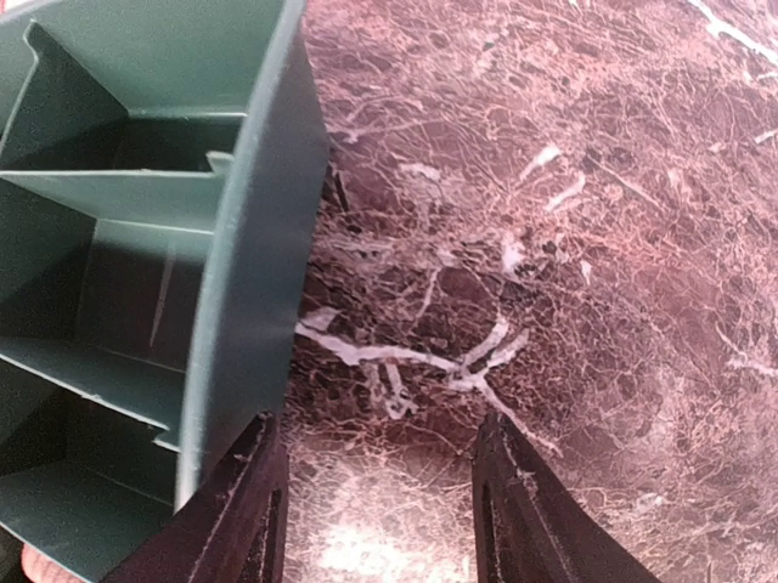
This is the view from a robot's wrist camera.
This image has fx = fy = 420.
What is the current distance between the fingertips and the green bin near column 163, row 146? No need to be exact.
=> 6 inches
